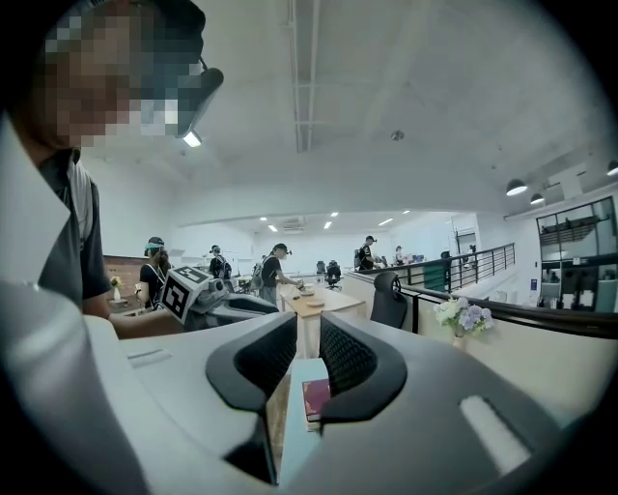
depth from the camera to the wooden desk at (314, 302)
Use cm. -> around 168.6 cm
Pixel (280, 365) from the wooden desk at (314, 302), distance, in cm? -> around 175.0 cm
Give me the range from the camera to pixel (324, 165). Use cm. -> around 256.2 cm
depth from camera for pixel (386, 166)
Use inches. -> around 100.2 in
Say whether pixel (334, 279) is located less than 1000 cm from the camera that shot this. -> yes
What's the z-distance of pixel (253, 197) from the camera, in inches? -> around 99.6 in
